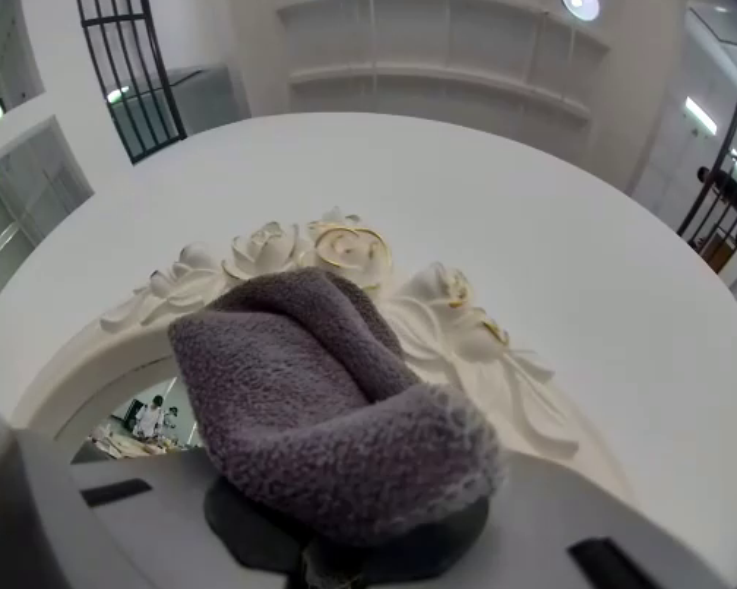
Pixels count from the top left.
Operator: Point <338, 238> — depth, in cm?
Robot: around 11.5 cm
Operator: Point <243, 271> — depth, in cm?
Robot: around 11.8 cm
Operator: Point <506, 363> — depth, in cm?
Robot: around 9.1 cm
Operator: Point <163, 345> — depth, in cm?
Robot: around 11.6 cm
